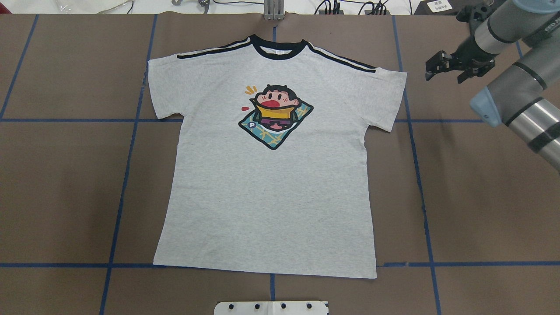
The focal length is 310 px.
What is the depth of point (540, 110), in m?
0.55
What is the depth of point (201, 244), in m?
0.77
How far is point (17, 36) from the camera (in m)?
0.99
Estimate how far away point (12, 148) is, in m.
0.86
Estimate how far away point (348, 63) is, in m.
0.97
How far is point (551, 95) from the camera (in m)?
0.94
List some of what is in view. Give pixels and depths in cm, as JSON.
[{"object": "aluminium frame post", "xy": [274, 9], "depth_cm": 99.2}]
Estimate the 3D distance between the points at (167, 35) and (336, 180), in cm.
71.0
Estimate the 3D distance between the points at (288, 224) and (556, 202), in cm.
72.7
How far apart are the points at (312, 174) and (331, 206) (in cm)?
9.9
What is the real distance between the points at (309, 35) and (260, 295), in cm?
80.1
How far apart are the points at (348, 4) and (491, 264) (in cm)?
100.7
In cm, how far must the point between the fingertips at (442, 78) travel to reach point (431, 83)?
12.3
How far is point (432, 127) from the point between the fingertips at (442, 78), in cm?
14.3
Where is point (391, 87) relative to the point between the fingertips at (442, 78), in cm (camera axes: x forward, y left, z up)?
11.5, 9.7, 0.2
